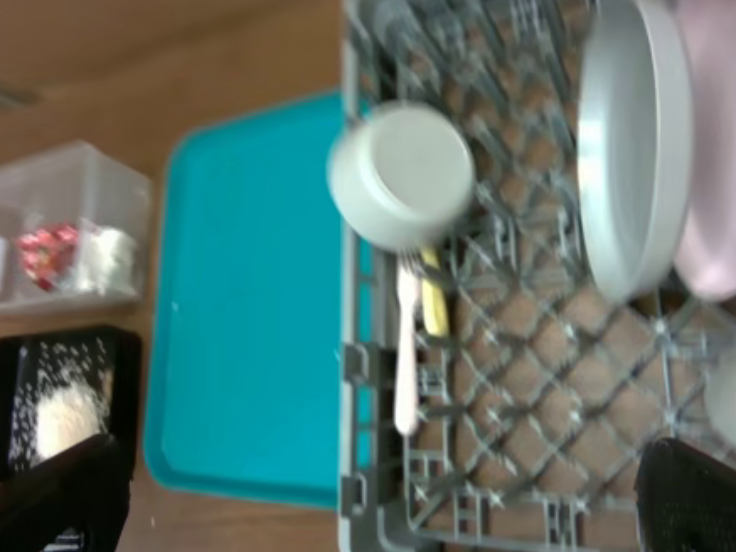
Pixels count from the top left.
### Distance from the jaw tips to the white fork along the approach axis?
12.3 inches

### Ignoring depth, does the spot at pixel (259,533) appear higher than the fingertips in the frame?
No

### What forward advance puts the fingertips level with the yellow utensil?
13.0 inches

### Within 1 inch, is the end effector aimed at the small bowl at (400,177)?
No

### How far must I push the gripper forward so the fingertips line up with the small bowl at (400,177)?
12.7 inches

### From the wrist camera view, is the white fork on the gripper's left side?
No

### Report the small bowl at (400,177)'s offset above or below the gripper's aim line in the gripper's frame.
Down 1.5 inches

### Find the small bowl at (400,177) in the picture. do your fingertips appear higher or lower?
Lower

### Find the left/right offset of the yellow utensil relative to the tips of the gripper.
Right 1.6 inches

